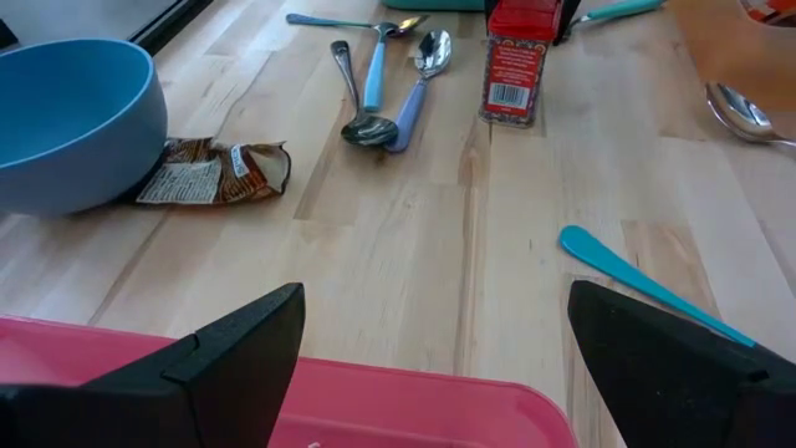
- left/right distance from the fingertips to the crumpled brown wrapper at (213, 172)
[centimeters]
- 15.0 cm to the left
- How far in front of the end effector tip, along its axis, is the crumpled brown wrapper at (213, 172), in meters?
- 0.196 m
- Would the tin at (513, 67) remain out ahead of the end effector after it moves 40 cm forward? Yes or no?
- No
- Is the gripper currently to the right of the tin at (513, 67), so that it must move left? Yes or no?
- No
